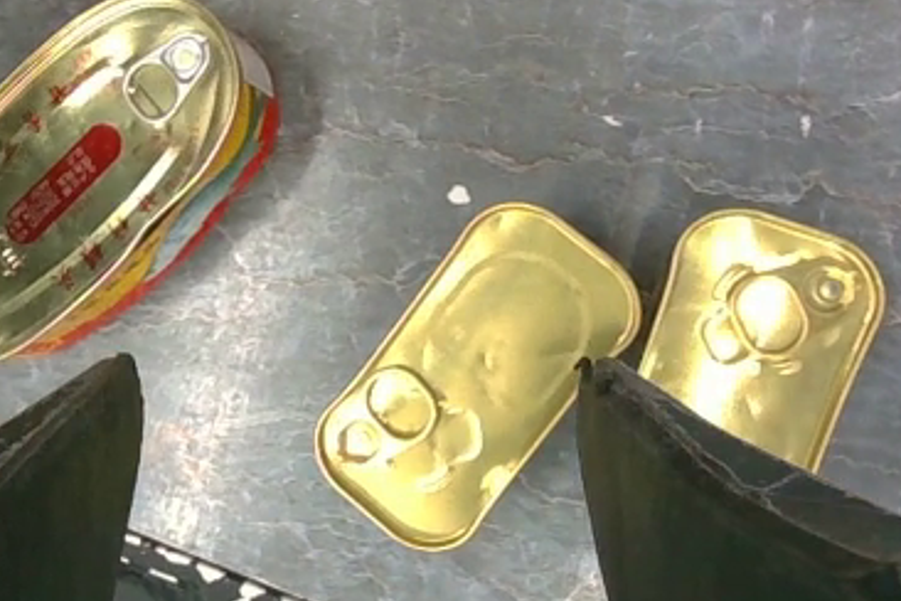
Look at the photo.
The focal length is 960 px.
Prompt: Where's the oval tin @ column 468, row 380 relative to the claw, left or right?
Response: right

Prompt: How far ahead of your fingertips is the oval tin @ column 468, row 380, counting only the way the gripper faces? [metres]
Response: 0.07

